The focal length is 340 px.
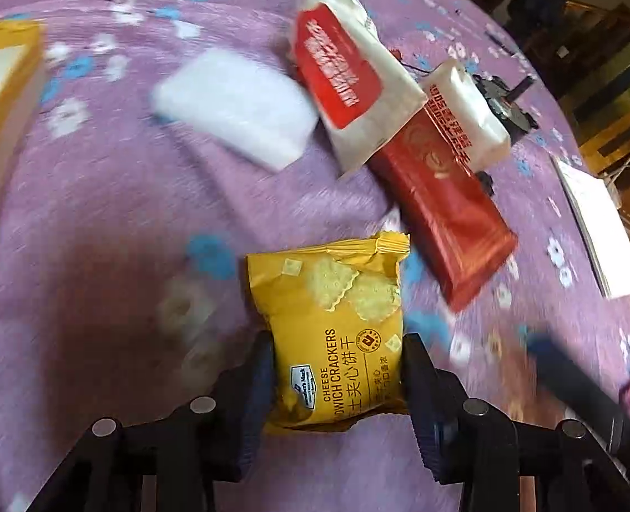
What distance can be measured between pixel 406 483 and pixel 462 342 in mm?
82

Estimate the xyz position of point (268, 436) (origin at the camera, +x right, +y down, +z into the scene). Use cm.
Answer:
(-1.9, 6.9, 11.8)

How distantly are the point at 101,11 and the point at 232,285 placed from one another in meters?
0.22

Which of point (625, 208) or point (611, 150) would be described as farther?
point (625, 208)

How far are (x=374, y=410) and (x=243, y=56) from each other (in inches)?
7.54

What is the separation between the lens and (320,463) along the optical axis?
0.12 meters

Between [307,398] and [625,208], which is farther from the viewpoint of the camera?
[625,208]

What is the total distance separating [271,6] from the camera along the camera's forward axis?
227 millimetres

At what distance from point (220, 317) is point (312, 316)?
0.04 meters

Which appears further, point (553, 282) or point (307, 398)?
point (553, 282)

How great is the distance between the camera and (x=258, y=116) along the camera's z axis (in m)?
0.15

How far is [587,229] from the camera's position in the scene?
294 millimetres

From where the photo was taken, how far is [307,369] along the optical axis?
0.11 meters

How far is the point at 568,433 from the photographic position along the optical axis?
59 millimetres

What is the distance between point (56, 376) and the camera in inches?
3.72

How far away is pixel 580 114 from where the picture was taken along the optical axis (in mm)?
1474

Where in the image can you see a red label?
[347,70]

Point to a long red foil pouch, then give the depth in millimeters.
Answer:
[447, 209], 177 millimeters

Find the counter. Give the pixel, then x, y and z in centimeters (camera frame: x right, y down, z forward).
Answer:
[120, 242], at (-8.0, -0.6, 12.5)

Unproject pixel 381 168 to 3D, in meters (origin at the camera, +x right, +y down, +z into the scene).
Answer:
(0.036, -0.048, 0.181)
